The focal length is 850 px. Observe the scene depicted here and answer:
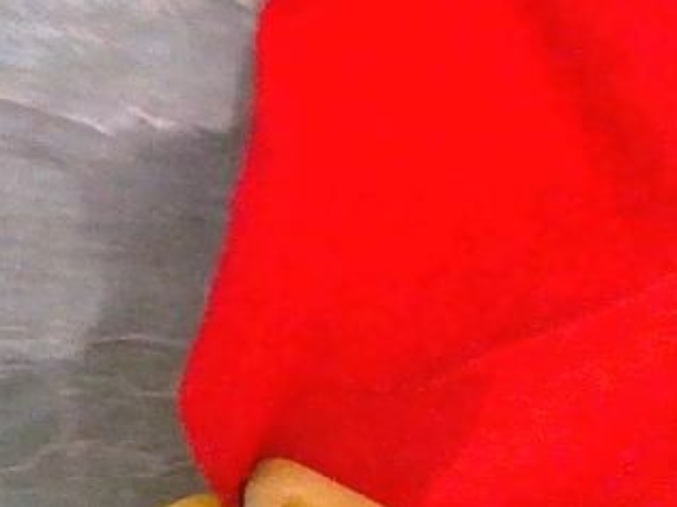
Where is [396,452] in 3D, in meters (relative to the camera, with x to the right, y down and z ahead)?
(0.008, 0.028, 0.125)

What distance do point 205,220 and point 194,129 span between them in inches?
0.53

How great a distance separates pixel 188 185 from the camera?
12.3 cm

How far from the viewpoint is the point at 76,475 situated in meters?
0.12

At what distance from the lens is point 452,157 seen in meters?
0.13

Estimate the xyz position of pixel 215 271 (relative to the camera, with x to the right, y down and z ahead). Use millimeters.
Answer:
(-18, 3, 124)

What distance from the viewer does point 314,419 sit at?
0.402ft

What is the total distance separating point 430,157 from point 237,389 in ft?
0.14

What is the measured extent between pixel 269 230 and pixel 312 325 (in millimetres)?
15

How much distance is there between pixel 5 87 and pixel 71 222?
0.072 ft

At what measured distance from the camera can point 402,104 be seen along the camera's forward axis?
4.95 inches

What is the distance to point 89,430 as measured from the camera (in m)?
0.12

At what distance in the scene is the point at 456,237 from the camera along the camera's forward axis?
0.13 metres

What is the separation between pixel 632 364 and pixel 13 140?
96 mm

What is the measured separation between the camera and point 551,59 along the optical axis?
12.9 cm

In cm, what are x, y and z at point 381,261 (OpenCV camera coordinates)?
(0.6, 0.1, 12.6)

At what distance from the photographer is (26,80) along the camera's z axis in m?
0.12

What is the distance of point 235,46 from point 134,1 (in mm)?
16
